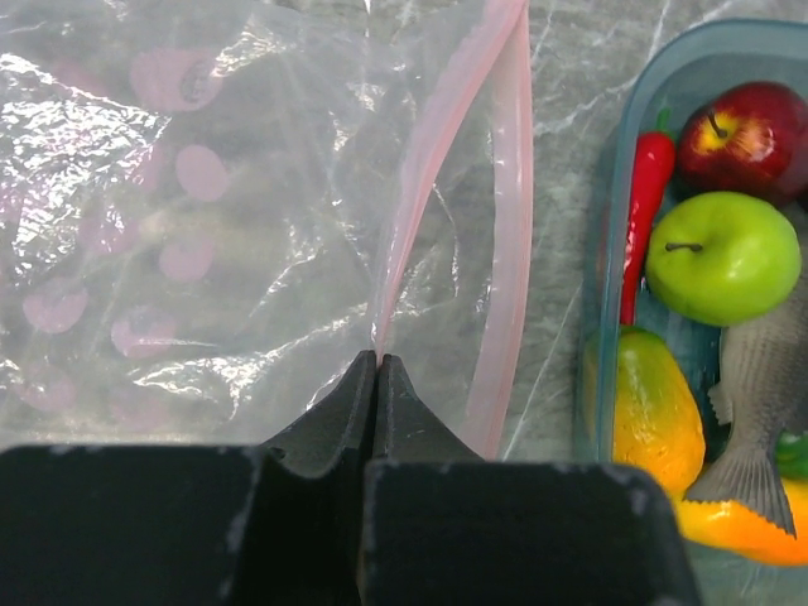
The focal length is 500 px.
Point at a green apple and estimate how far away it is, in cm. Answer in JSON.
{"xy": [725, 259], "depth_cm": 26.5}
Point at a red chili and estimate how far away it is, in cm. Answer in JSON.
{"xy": [654, 158], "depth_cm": 30.7}
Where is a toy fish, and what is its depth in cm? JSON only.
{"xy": [759, 397], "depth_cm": 30.4}
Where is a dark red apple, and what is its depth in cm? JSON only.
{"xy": [745, 142], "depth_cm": 28.1}
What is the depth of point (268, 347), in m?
0.29
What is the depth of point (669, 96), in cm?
32.3
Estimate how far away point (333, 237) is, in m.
0.30
